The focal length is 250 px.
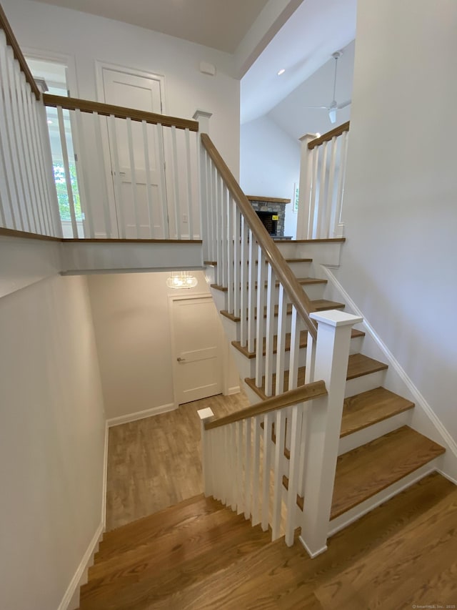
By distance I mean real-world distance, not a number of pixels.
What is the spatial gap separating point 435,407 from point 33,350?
89.5 inches

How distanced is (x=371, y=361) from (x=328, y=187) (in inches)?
60.4

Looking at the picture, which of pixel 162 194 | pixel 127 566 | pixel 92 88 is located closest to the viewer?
pixel 127 566

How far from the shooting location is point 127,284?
3.46 meters

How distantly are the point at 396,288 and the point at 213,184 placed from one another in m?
1.53

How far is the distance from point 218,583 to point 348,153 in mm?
2794

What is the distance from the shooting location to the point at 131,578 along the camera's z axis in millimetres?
1331

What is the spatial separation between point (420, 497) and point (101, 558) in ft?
6.81

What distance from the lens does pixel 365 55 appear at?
185cm

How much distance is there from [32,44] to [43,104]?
61.6 inches

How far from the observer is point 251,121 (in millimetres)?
5629

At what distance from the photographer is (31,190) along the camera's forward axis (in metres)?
1.28

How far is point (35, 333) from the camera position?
1.23 m

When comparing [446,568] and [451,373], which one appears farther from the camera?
[451,373]

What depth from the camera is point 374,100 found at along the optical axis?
1811 millimetres

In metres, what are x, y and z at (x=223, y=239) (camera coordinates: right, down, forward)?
(-0.03, -0.48, 1.85)

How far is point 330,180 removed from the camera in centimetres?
223

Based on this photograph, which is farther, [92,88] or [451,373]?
[92,88]

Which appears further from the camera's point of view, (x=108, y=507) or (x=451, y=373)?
(x=108, y=507)

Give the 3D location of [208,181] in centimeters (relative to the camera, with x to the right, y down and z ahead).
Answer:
(-16, -99, 201)

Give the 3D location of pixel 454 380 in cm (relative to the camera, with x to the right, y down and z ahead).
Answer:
(132, 44, 146)

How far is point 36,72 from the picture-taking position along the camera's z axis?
2521 millimetres

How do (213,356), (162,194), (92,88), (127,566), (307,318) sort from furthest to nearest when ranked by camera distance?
(213,356)
(92,88)
(162,194)
(127,566)
(307,318)
